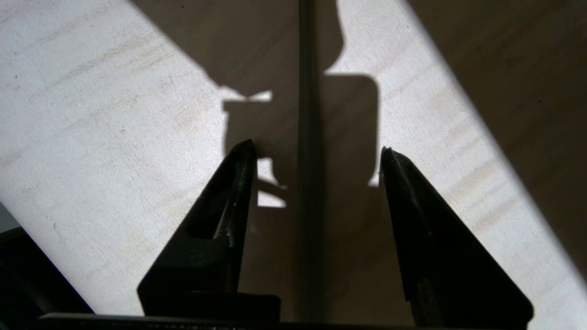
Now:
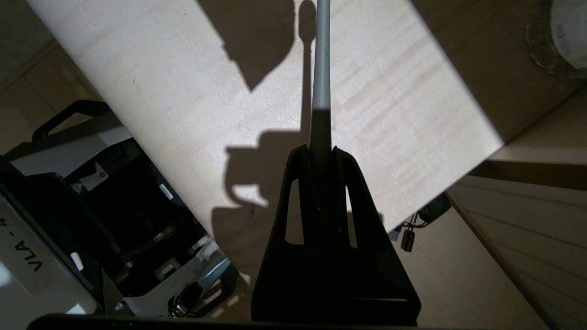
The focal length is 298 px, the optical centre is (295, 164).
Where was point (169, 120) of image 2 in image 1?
[107, 280]
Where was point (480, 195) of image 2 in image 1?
hidden
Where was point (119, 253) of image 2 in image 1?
hidden
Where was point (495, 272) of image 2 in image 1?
hidden
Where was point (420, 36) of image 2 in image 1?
[485, 159]
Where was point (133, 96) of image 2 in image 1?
[55, 245]
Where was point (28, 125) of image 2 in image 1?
hidden
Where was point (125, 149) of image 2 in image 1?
hidden
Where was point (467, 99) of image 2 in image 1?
[552, 252]
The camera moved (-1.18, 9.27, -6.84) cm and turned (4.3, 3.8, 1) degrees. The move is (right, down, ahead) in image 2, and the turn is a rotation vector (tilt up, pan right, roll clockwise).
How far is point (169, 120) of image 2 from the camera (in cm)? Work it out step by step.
Same point in image 1: (107, 280)
Lens distortion: small
Corrected for the turn = (107, 280) rotated by (-4.3, -3.8, -1) degrees = (73, 317)
Disparity in y = 317 - 120 = 197 px
Pixels from centre = 317 - 164 = 153 px
Depth = (focal length · move down - pixels from centre · move ahead) / disparity = (298 · 9.27 - 153 · (-6.84)) / 197 = (2762.46 - (-1046.52)) / 197 = 3808.98 / 197 = 19.3 cm
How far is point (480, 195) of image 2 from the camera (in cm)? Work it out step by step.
Same point in image 1: hidden, so can't triangulate
Depth by eye ≈ 76.7 cm
